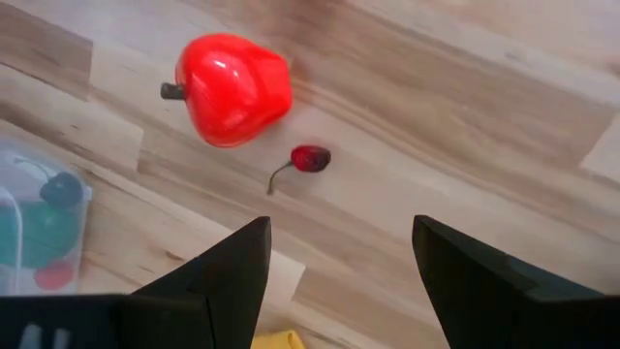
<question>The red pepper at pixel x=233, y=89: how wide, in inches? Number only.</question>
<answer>2.1</answer>
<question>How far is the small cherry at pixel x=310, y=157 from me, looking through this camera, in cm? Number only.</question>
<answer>18.4</answer>
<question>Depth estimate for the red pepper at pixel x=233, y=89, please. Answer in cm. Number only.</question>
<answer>15.0</answer>
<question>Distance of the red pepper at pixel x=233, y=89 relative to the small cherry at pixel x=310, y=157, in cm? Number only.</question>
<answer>5.8</answer>
